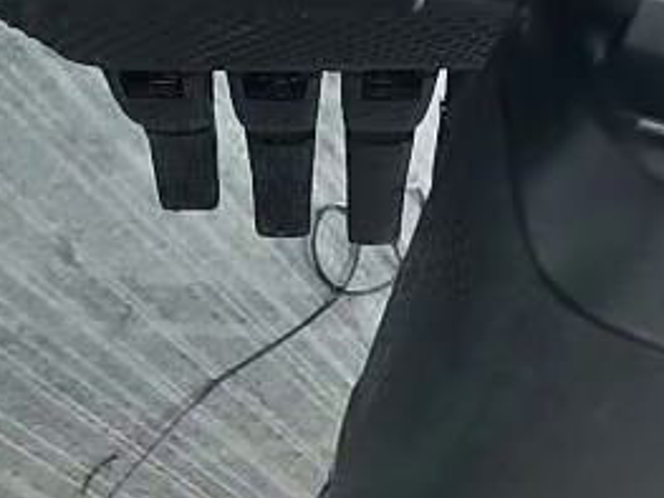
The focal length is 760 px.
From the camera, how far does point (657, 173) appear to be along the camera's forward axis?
5.4 cm

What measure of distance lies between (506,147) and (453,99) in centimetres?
1.3

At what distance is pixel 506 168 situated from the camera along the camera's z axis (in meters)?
0.06

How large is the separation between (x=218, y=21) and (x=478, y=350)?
3.9 cm

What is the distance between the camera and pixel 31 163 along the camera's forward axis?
2.252ft

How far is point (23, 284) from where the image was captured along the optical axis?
0.69 m

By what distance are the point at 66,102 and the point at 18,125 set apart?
47mm

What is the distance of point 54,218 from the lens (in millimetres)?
704

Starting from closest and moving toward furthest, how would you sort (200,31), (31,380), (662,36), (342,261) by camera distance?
(662,36) < (200,31) < (31,380) < (342,261)

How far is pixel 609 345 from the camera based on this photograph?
0.06 meters

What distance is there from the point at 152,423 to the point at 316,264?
25.2cm

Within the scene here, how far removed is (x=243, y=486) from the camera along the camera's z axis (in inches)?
33.88

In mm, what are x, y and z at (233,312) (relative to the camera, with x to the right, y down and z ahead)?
(-106, 67, 836)

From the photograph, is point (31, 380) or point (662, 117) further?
point (31, 380)

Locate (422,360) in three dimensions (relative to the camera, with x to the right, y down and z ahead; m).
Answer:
(0.008, 0.010, 0.071)

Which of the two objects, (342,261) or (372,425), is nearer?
(372,425)

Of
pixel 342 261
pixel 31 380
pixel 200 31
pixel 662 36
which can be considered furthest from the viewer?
pixel 342 261

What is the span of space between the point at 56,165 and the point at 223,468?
368 mm

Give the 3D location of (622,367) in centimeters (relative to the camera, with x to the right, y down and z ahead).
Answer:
(2.3, 0.9, 6.1)

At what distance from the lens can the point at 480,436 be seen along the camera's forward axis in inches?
2.68

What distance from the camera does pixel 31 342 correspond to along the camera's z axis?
0.70 m

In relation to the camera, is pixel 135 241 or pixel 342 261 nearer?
pixel 135 241
